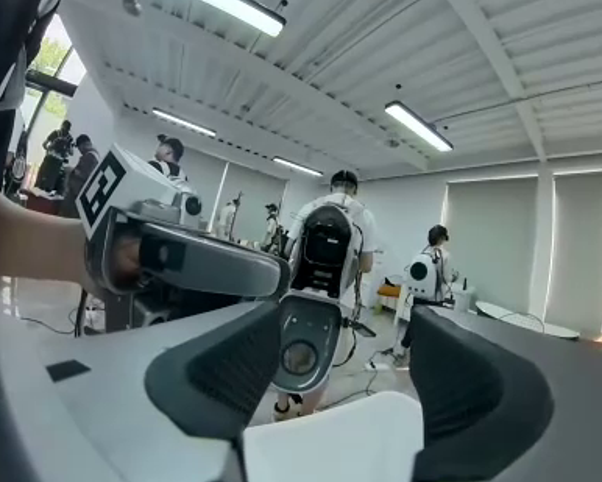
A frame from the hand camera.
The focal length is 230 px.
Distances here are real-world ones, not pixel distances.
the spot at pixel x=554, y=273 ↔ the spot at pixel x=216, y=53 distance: 5.12 meters.
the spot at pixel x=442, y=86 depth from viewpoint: 1.81 meters.
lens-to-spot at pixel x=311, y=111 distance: 3.07 meters.
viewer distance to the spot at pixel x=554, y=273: 2.21 meters.
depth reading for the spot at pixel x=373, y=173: 4.48 meters.
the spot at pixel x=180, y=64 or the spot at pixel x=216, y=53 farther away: The spot at pixel x=180, y=64.
